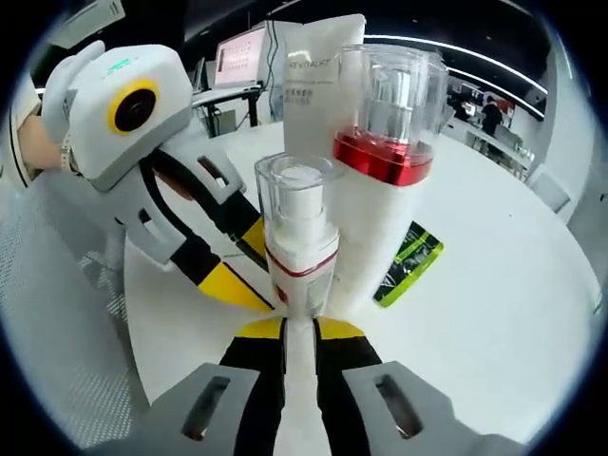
> The surface at (286, 375) or the surface at (270, 152): which one is farther away from the camera?
1) the surface at (286, 375)
2) the surface at (270, 152)
2
> Estimate the distance between the camera and the surface at (366, 353).
1) 2.6 inches
2) 1.7 inches
1
> Next, the distance between the surface at (366, 353) and the surface at (353, 255).
1) 1.8 inches
2) 0.5 inches
3) 0.9 inches
1
> Which of these is closer to the viewer: the surface at (198, 175) or the surface at (206, 98)?
1) the surface at (206, 98)
2) the surface at (198, 175)
2
> I need to know: is the surface at (353, 255) nearer the camera than the surface at (457, 237) is?
1) Yes
2) No
1
